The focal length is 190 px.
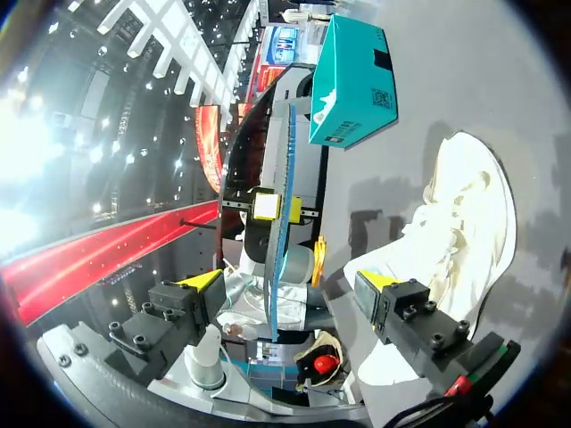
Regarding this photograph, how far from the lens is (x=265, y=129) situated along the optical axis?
2518 millimetres

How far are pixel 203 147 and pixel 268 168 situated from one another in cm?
474.9

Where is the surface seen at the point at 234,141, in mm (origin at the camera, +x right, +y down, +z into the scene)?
(-759, -924, 2511)

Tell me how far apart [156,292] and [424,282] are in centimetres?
17.1

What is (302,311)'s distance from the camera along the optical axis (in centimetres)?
111.6

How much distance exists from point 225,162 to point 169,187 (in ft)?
13.948

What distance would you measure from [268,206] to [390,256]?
0.374 ft

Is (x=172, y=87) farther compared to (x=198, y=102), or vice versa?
(x=198, y=102)

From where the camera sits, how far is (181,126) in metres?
5.488

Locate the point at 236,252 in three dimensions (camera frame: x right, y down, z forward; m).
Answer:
(-0.757, 0.699, 2.702)

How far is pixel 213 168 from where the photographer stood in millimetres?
6201

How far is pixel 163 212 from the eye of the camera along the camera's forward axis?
5.111 meters

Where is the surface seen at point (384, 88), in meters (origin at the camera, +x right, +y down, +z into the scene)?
(0.206, -0.248, 0.303)

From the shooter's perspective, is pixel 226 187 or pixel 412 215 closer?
pixel 412 215

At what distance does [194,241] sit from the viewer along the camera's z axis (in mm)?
6045

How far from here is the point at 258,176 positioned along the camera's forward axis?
2.658m

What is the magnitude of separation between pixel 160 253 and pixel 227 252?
4198mm

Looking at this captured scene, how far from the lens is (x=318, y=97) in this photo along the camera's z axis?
64.1 cm

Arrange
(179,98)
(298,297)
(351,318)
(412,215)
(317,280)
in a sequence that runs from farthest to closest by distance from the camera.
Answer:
(179,98) > (298,297) > (317,280) > (351,318) > (412,215)

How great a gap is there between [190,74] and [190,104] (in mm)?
1254

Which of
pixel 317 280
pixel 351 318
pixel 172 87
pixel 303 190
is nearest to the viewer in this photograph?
pixel 351 318

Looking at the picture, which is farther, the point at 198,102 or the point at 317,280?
the point at 198,102

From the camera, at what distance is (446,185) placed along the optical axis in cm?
12.8
